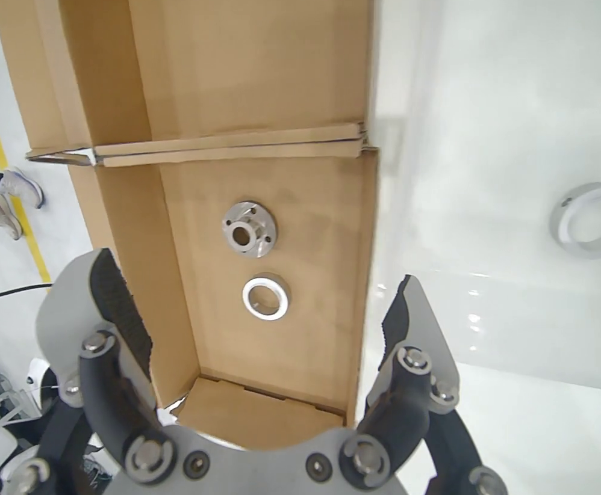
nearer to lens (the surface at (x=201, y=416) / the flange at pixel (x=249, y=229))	the flange at pixel (x=249, y=229)
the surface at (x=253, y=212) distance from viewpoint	10.5 inches
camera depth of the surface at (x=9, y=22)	11.6 inches
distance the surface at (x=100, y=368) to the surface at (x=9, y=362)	135.5 inches
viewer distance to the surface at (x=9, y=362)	83.0 inches
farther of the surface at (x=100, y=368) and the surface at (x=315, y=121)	the surface at (x=315, y=121)
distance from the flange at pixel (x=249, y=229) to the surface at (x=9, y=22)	16.3 inches
